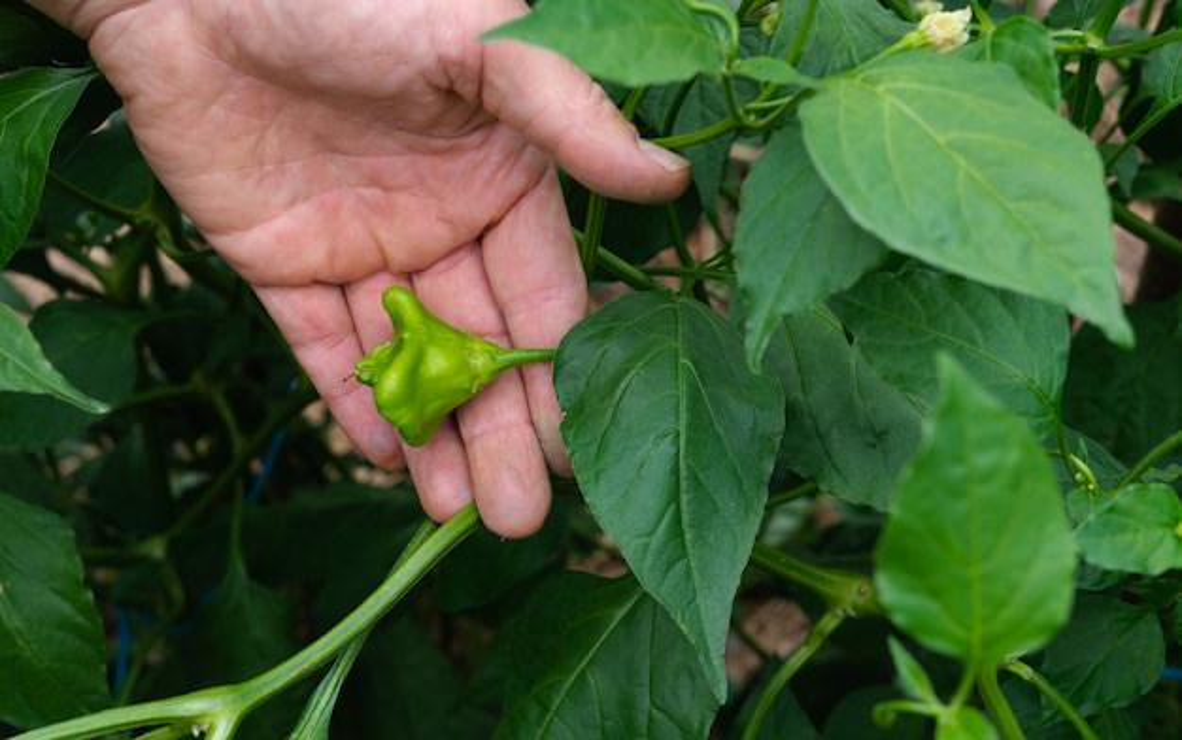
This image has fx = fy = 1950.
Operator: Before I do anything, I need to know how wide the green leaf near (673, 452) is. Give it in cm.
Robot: 5.7
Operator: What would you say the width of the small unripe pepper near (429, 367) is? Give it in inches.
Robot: 1.7
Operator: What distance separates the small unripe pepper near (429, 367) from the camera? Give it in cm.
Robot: 56.5
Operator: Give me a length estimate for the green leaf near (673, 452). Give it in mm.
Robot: 109
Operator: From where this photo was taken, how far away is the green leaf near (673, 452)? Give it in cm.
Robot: 51.8
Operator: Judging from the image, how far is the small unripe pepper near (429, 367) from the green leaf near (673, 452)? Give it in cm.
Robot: 8.6
